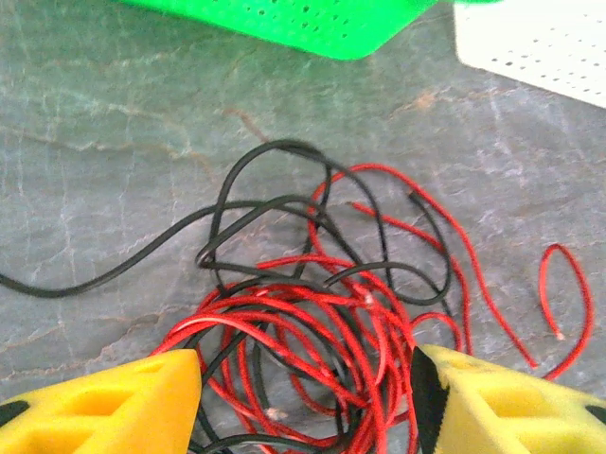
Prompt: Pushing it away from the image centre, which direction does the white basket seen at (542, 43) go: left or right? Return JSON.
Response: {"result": "right"}

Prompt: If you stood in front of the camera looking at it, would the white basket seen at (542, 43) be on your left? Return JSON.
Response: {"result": "yes"}

